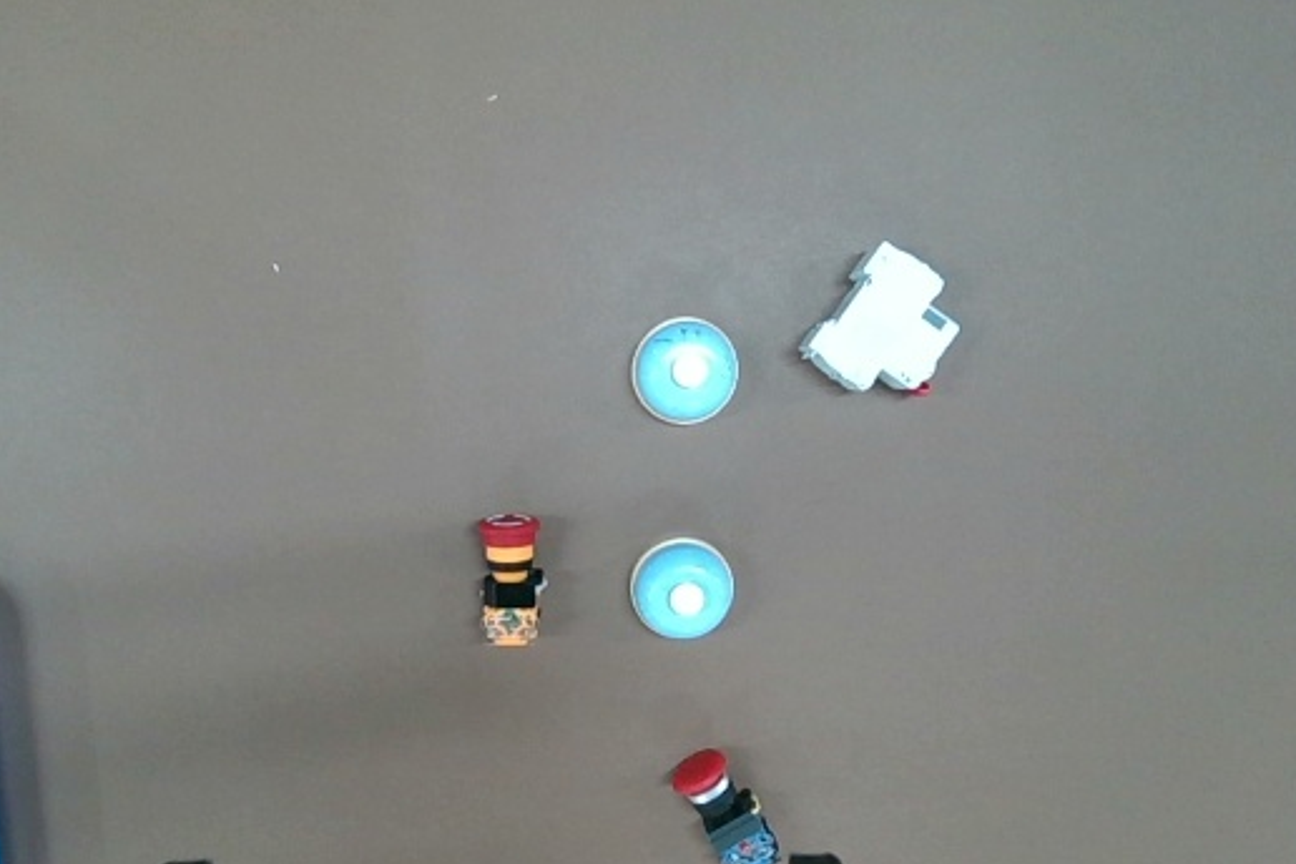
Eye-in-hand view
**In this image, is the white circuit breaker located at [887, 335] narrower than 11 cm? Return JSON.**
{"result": true}

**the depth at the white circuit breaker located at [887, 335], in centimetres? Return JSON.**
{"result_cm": 55.6}

